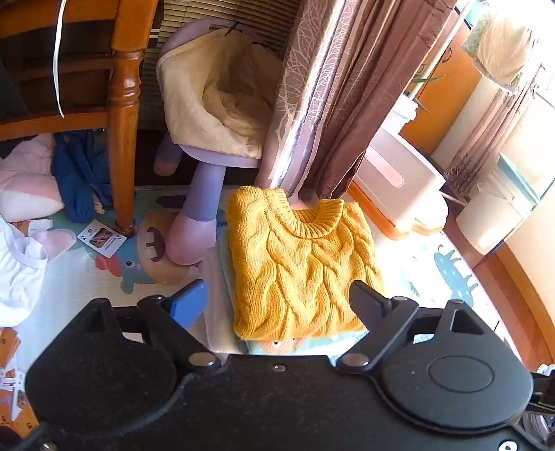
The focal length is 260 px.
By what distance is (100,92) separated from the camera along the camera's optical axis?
0.51m

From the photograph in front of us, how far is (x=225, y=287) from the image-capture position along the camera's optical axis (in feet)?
1.00

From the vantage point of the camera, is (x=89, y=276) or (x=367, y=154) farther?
(x=367, y=154)

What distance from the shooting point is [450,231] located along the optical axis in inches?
40.69

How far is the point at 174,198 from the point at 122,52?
352 millimetres

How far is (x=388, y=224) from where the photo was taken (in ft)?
1.55

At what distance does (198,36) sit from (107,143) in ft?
0.97

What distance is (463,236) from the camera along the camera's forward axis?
3.566ft

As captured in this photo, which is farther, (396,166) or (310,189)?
(310,189)

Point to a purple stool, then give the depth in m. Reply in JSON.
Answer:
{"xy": [205, 208], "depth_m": 0.429}

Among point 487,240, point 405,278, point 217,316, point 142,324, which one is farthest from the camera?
point 487,240

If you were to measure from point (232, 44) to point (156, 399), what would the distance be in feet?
1.98

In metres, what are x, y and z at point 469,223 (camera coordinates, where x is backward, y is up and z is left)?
(-1.085, 0.002, -0.996)

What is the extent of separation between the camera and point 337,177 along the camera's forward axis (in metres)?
0.51

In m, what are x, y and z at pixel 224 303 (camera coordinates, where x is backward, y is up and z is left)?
(-0.295, -0.094, 0.065)

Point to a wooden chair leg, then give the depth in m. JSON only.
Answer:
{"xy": [123, 132], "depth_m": 0.272}

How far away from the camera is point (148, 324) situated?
7.3 centimetres

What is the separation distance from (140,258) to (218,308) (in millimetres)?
198

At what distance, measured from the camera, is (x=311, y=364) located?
60mm

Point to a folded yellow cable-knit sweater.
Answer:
[298, 264]
